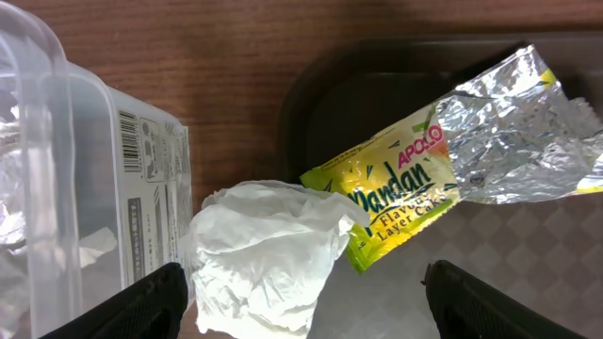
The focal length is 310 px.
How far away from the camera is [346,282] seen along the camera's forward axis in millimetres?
163

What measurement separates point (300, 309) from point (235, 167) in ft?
0.276

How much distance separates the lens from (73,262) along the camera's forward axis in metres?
0.083

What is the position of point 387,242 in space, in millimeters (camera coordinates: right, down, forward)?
(40, 34, 144)

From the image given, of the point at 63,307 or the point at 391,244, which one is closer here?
the point at 63,307

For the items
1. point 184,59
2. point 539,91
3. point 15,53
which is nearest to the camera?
point 15,53

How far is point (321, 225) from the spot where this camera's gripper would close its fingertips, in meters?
0.027

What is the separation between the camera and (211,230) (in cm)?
11.9

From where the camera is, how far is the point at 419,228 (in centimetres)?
14.4

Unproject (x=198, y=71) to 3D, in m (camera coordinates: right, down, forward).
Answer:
(-0.059, -0.056, 0.172)

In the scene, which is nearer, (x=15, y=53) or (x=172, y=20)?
(x=15, y=53)

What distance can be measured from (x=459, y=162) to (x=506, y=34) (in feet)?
0.227

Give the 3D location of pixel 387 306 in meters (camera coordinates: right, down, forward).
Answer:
(0.045, 0.072, 0.161)

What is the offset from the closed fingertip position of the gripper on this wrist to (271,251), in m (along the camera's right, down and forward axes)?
(-0.011, -0.003, 0.021)

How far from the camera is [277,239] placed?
0.117 metres

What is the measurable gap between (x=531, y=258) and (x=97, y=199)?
0.239 metres

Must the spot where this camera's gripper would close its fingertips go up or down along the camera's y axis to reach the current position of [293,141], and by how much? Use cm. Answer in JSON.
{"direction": "up", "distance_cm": 4.9}

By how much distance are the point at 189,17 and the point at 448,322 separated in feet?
0.618

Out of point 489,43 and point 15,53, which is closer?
point 15,53

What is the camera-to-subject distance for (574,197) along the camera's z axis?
0.155m

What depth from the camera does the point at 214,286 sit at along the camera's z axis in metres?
0.118

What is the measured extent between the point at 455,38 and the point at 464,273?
12.0 centimetres

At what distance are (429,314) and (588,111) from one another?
125 millimetres

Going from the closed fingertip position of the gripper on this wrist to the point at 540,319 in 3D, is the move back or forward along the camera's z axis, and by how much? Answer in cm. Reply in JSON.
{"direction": "back", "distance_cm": 3.5}

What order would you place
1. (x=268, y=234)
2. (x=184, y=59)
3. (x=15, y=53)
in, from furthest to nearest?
1. (x=184, y=59)
2. (x=268, y=234)
3. (x=15, y=53)

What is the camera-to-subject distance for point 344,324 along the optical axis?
163mm

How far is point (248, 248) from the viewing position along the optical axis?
117mm
